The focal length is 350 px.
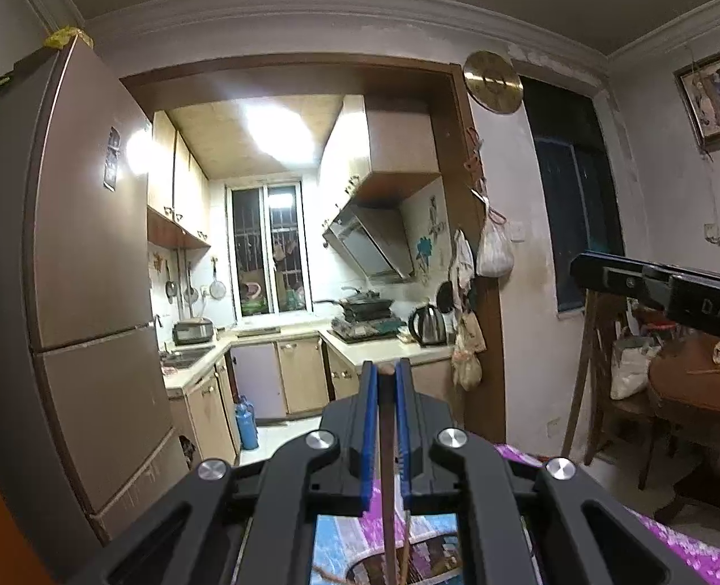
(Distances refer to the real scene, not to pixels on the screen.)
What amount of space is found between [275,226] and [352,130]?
5.932ft

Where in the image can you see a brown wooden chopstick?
(387, 486)

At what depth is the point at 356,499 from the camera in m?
0.067

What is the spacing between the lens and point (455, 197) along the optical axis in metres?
1.529

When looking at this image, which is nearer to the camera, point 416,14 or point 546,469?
point 546,469

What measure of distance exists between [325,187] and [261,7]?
1791mm

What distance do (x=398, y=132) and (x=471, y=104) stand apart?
391 millimetres

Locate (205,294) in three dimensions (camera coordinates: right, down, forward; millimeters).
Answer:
(-1487, 19, 3113)

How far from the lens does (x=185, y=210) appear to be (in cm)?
218.8

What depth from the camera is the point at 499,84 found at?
4.519 feet

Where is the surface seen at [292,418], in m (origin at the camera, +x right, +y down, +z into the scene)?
(-0.611, 1.119, 2.922)

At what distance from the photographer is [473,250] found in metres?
1.425

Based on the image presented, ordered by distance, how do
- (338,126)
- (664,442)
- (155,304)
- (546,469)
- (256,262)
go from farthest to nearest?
(256,262)
(155,304)
(338,126)
(664,442)
(546,469)

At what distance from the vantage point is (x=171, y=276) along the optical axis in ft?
9.280

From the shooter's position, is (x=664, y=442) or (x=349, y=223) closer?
(x=664, y=442)

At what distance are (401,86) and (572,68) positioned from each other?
1.220 metres

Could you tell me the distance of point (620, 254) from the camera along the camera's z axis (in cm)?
175.4

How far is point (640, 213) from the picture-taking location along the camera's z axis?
1668 millimetres
